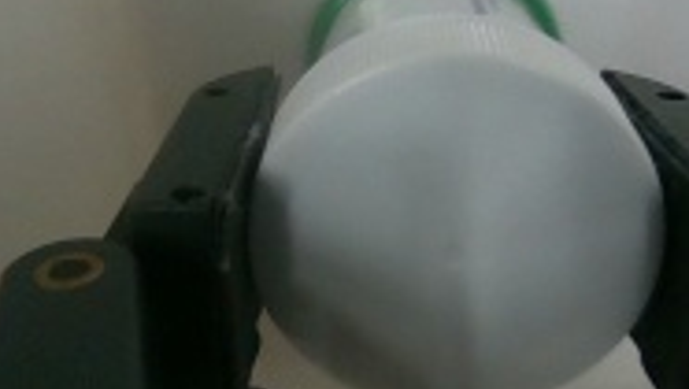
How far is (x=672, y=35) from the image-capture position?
0.125m

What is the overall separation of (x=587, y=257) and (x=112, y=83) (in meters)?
0.088

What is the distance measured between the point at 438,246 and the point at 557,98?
0.060ft

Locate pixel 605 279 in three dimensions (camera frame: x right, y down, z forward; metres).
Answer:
(0.026, 0.008, 0.081)

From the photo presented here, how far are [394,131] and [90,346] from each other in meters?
0.032

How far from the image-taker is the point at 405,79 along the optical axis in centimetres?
7.4

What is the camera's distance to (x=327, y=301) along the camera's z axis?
0.273ft

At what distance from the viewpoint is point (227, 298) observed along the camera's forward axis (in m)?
0.077

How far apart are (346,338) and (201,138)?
0.085ft

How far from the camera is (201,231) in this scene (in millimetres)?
75

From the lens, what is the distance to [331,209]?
8.0cm

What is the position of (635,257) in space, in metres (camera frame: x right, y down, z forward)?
(0.029, 0.006, 0.081)

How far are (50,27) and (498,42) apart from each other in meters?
0.086

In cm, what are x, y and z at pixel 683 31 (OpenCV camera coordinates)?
(5.4, -2.6, 12.4)

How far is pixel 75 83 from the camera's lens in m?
0.136

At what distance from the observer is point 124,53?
0.133 meters

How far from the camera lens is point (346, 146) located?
0.254 feet

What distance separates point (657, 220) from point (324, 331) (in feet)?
0.116
